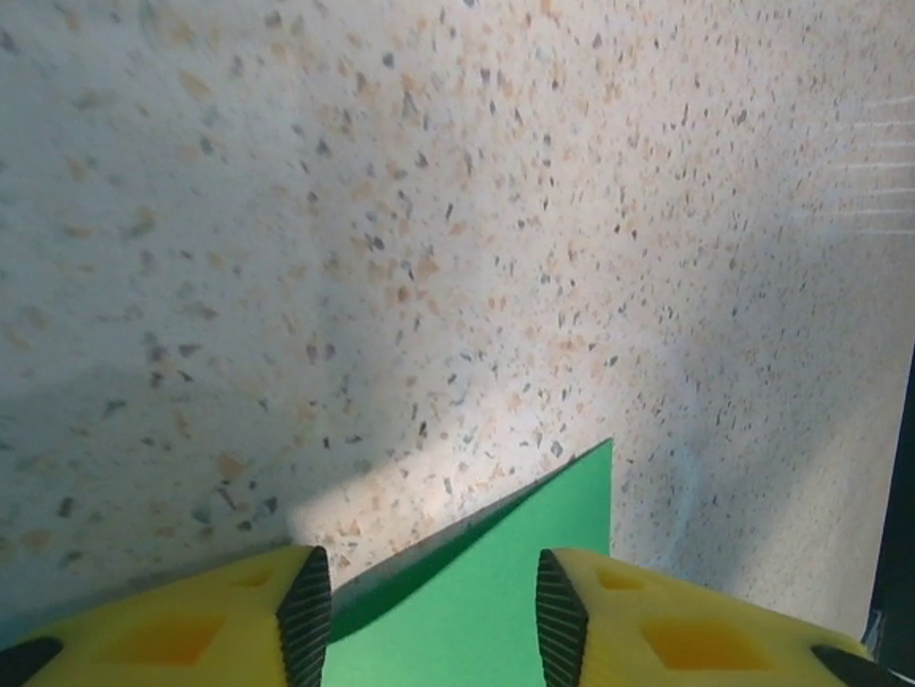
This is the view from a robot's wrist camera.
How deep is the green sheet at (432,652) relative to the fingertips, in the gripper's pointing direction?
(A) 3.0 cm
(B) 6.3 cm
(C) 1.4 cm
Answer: (C)
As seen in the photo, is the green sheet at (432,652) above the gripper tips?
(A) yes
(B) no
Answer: (B)
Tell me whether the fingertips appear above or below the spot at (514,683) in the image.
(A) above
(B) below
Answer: (A)
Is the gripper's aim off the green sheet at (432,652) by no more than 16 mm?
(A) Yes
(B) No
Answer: (B)
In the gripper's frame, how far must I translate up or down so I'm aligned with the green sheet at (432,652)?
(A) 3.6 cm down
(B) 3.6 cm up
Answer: (A)
